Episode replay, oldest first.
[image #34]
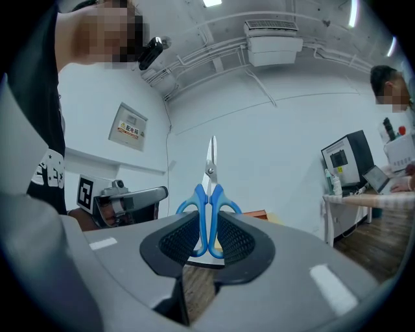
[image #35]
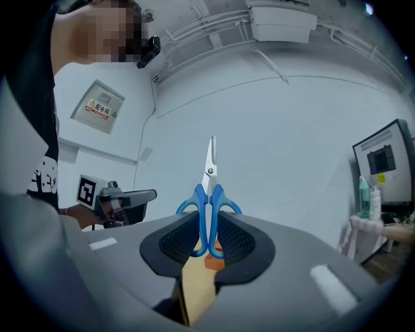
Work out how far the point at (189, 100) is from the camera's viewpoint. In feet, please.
Close to 3.6 feet.
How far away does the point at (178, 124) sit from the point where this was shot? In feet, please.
That's 3.5 feet.
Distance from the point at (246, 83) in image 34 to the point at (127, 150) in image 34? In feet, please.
Around 6.9 feet, point to point.
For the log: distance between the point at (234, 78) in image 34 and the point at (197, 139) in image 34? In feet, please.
roughly 4.6 feet
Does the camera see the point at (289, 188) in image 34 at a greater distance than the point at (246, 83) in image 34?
no
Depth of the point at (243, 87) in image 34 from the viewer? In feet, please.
Close to 4.6 feet.
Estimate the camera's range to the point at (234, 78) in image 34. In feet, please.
4.9 feet.
